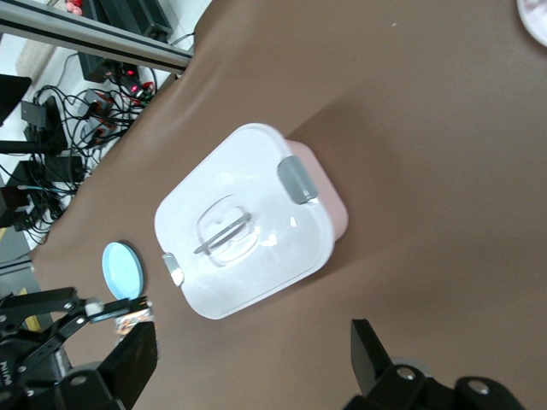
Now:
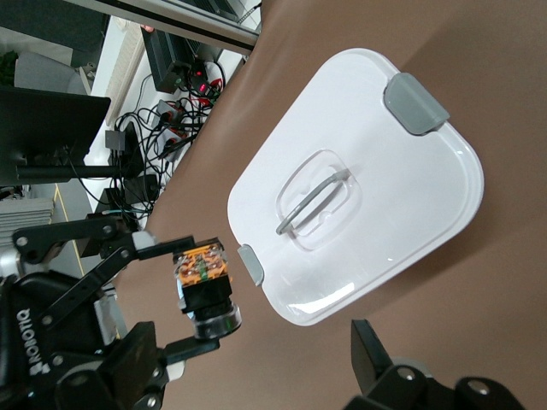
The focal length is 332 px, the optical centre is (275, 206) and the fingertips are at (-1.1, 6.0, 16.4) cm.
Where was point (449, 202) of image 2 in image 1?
[311, 251]
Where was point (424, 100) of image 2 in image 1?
[301, 181]
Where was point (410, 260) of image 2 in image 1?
[287, 283]
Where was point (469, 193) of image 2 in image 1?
[324, 247]
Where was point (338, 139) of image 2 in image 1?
[244, 189]
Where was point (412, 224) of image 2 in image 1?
[289, 261]
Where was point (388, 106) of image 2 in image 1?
[279, 177]
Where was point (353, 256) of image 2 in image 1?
[250, 275]
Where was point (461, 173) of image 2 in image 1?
[319, 234]
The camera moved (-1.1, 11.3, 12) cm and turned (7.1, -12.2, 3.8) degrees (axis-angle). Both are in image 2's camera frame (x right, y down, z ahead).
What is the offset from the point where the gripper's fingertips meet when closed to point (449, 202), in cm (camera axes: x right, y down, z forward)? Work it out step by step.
In image 1: (311, 251)
Lens distortion: small
With the camera's turn undone = (311, 251) rotated by (-7.1, 12.2, -3.8) degrees = (392, 292)
Disparity in y = 292 - 202 = 90 px
Pixels from centre = 292 - 206 = 86 px
Depth = (focal length × move down - pixels from centre × move ahead) / disparity = (332 × 11.3 - 86 × 12) / 90 = (3751.6 - 1032) / 90 = 2719.6 / 90 = 30.2 cm
Right of the camera = (x - centre x) × depth / focal length = (449 - 275) × 30.2 / 332 = 15.8 cm
Down from the camera = (y - centre y) × depth / focal length = (202 - 206) × 30.2 / 332 = -0.4 cm
From the fingertips = (right, down, depth) - fingertips = (15.8, -0.4, 30.2) - (-1.1, 6.0, 16.4) = (16.9, -6.4, 13.8) cm
If I closed now, would that point be between the fingertips? no
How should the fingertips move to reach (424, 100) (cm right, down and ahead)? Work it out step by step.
In image 1: (301, 181)
Lens distortion: small
With the camera's turn undone = (301, 181) rotated by (-7.1, 12.2, -3.8) degrees = (374, 218)
Disparity in y = 218 - 100 = 118 px
Pixels from centre = 218 - 206 = 12 px
Depth = (focal length × move down - pixels from centre × move ahead) / disparity = (332 × 11.3 - 12 × 12) / 118 = (3751.6 - 144) / 118 = 3607.6 / 118 = 30.6 cm
Right of the camera ≈ 13.9 cm
Down from the camera ≈ -9.9 cm
From the fingertips = (right, down, depth) - fingertips = (13.9, -9.9, 30.6) - (-1.1, 6.0, 16.4) = (15.0, -15.9, 14.2) cm
If I closed now, would that point be between the fingertips? no
